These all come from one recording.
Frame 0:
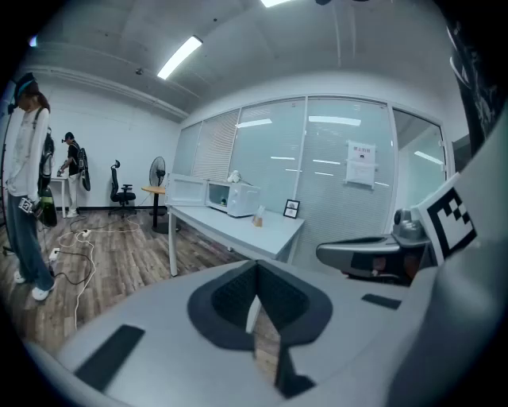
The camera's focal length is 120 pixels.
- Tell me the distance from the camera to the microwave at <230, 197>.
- 2.9 ft
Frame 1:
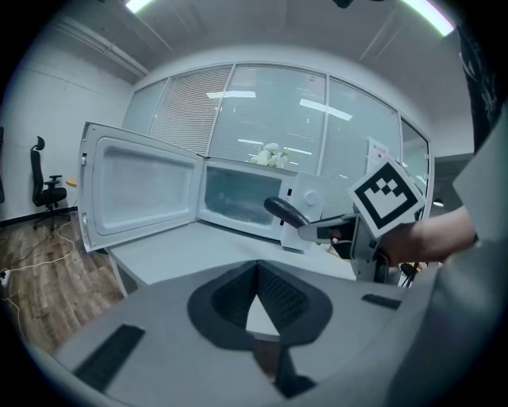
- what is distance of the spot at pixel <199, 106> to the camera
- 3.6 ft
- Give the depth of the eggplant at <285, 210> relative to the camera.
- 0.8 ft
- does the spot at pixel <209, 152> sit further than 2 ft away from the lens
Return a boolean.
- true
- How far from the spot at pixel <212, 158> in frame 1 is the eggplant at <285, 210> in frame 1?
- 1.1 ft
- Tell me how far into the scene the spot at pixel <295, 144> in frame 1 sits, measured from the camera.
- 3.3 ft
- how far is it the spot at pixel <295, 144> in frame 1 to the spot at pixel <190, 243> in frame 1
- 3.6 ft
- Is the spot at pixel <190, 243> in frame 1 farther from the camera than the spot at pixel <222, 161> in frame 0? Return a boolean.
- false
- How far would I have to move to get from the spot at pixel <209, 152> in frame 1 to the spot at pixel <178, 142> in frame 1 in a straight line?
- 1.5 ft
